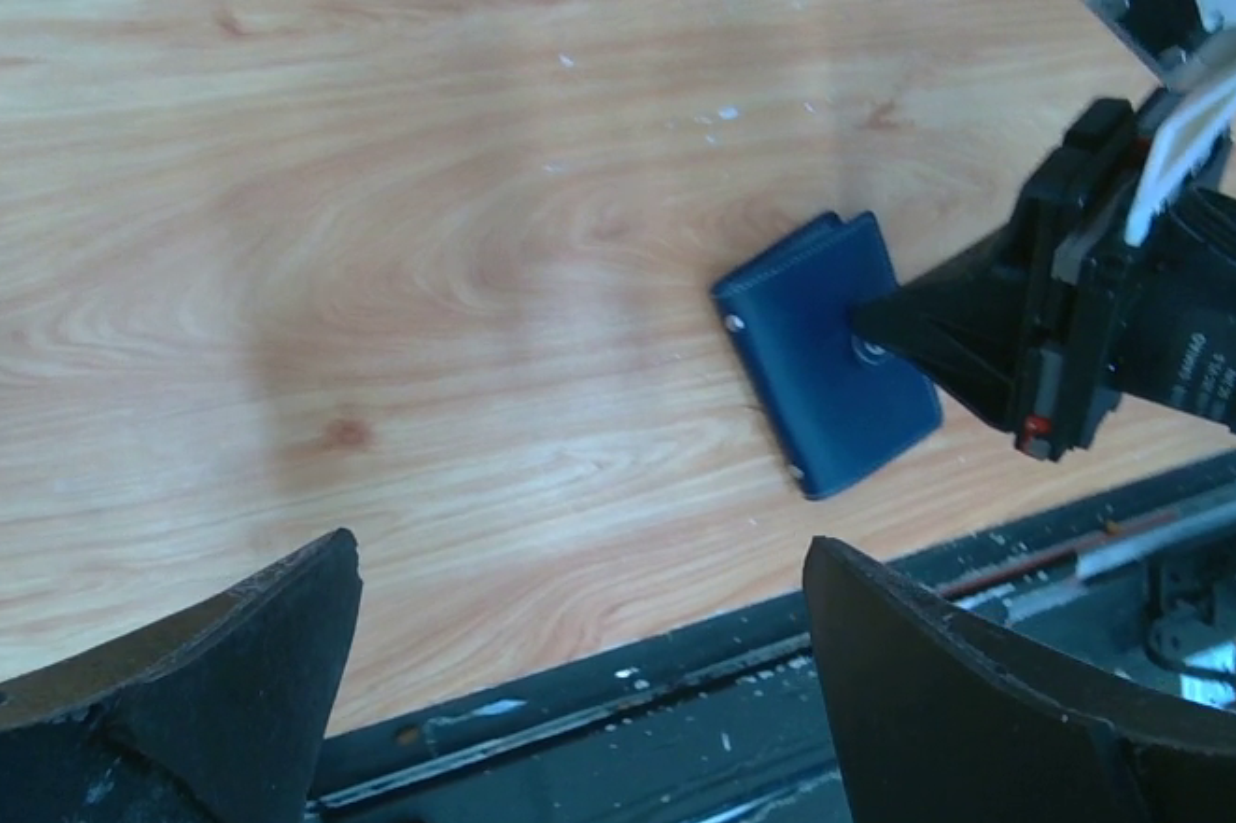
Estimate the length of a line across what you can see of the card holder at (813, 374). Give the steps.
Physical span ~ 11.0 cm
Edges: (783, 237), (887, 461)
Apparent span = sqrt((887 - 783)**2 + (461 - 237)**2) = 247 px
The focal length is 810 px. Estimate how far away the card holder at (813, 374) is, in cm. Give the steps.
Distance = focal length * physical span / apparent span = 810 * 11.0 / 247 = 36.1 cm
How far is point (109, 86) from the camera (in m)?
0.256
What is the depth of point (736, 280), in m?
0.326
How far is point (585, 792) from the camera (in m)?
0.356
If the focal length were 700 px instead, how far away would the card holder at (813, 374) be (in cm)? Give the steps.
Distance = focal length * physical span / apparent span = 700 * 11.0 / 247 = 31.2 cm
